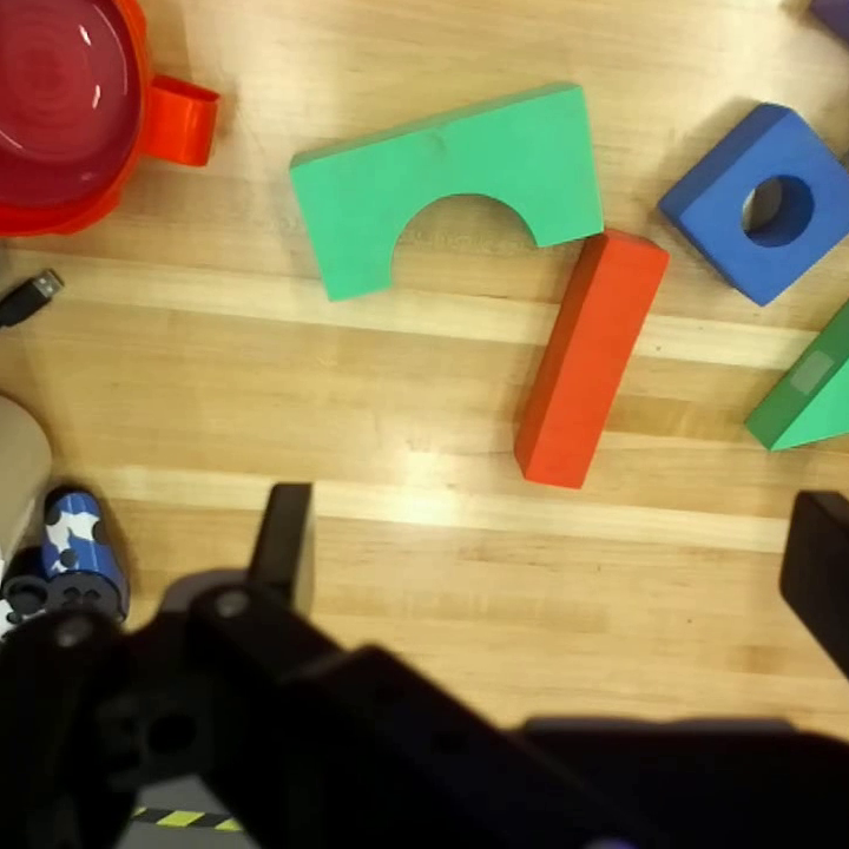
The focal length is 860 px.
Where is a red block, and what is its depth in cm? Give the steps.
Position in the image: (591, 354)
Edge pixels: (536, 484), (632, 235)
Size in the image = sqrt((632 - 536)^2 + (484 - 235)^2) = 267 px
True size ≈ 15.1 cm
Depth = focal length * true size / size in the image = 860 * 15.1 / 267 = 48.6 cm
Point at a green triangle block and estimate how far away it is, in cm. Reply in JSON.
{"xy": [831, 379], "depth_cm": 49.7}
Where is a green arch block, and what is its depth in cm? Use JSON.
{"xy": [454, 176], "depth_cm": 43.6}
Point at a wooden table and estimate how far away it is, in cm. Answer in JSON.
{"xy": [206, 354], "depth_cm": 50.7}
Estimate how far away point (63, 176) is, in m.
0.446
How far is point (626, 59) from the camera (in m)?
0.452
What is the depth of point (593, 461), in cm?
55.1
